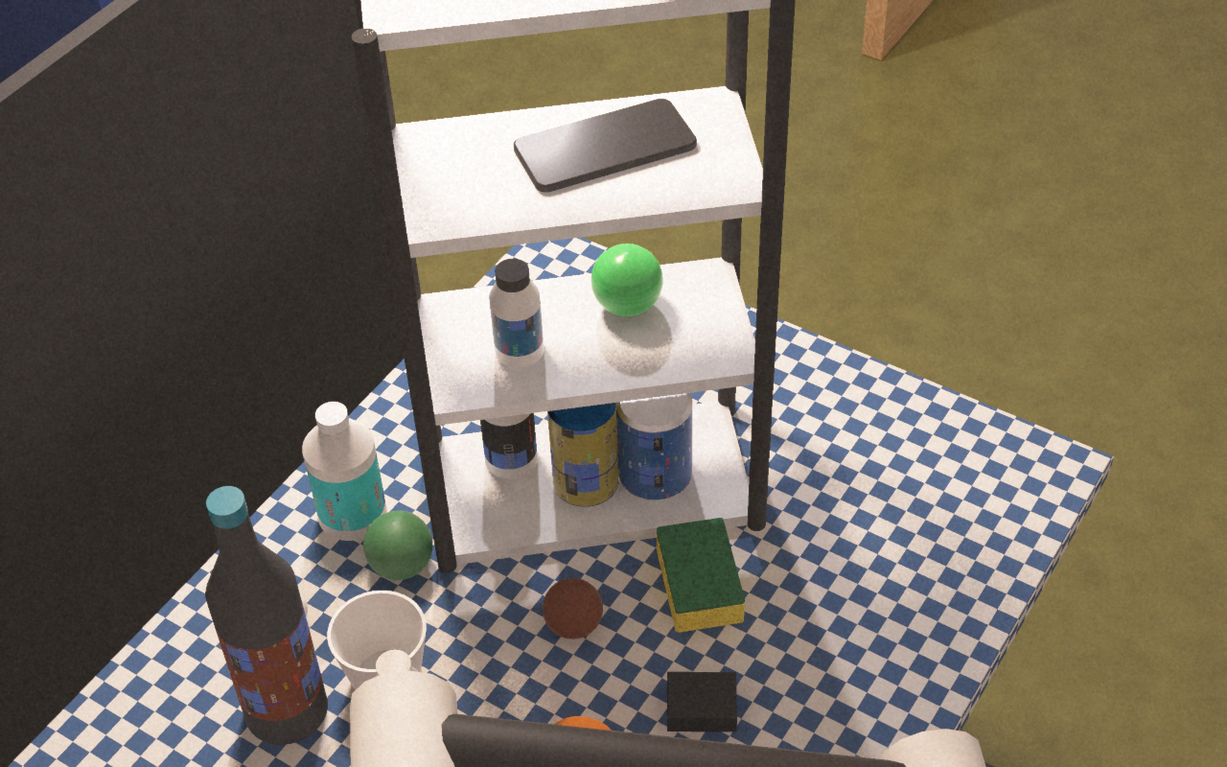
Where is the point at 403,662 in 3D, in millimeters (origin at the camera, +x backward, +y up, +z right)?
(-1521, -238, -179)

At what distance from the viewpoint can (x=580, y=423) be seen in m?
1.679

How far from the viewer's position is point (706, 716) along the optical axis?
5.205ft

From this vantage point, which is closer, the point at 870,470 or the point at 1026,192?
the point at 870,470

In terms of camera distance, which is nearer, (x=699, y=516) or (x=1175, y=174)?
(x=699, y=516)

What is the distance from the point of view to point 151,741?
1614mm

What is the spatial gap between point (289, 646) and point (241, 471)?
0.664m

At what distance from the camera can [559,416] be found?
1685mm

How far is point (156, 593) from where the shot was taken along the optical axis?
2.092m

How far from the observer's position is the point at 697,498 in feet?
5.809

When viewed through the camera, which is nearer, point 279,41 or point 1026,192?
point 279,41

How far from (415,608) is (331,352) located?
2.208 ft

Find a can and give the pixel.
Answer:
(655, 445)

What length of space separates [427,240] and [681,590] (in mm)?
442

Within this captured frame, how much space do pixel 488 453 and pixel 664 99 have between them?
431mm

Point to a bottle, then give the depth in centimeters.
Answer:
(343,474), 169.2 centimeters

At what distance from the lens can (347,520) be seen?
174.1cm

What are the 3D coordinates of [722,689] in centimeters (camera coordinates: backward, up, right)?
(-160.5, -27.6, 9.8)

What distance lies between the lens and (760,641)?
5.477 feet
